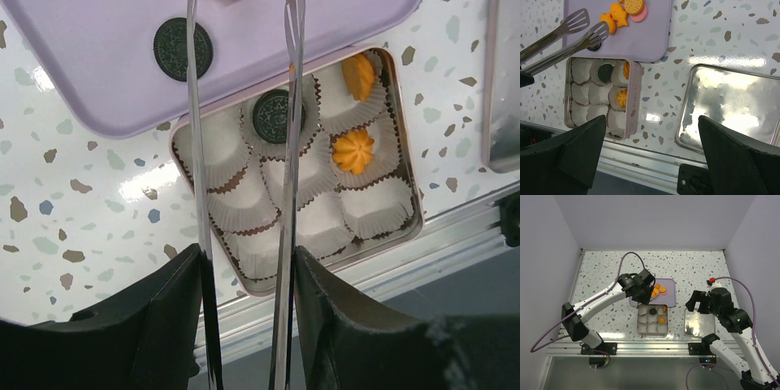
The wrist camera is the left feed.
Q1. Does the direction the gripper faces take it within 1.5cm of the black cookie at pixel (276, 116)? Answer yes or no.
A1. No.

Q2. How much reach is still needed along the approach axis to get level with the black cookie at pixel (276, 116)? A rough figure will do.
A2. About 0.15m.

